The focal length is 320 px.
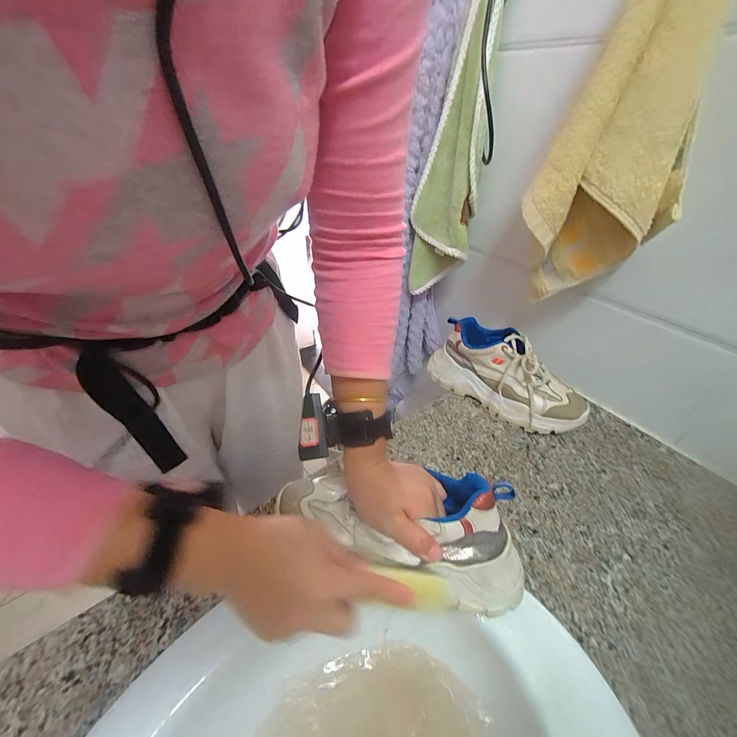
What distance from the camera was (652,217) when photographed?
36.3cm

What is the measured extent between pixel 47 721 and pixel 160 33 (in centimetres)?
47.1

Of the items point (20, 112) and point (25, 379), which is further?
point (25, 379)

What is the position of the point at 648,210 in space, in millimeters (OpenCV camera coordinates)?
(315, -179, 361)

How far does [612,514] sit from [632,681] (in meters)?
0.18

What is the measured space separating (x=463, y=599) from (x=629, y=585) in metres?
0.21

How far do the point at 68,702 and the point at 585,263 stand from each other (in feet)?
2.38

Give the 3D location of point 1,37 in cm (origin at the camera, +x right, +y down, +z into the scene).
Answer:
(-11.7, -10.6, 10.3)

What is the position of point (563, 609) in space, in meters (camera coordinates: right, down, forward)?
(0.203, 0.252, 0.334)

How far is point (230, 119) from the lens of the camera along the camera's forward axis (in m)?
0.16

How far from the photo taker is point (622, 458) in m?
0.49

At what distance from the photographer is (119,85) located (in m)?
0.13

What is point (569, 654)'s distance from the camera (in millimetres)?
299

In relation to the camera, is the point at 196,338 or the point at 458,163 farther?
the point at 458,163

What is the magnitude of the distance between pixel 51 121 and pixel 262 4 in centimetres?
9.7

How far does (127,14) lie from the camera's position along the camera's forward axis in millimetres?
116

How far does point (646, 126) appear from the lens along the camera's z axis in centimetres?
33.5

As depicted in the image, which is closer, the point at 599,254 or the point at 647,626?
the point at 647,626

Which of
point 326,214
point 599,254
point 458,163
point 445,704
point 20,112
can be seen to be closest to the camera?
point 20,112

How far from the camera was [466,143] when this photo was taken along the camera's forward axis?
51.5 cm

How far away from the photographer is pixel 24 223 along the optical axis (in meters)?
0.13

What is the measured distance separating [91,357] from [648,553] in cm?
63.1

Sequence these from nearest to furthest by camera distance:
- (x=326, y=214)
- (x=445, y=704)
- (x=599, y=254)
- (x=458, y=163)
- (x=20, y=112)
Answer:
(x=20, y=112), (x=326, y=214), (x=445, y=704), (x=599, y=254), (x=458, y=163)
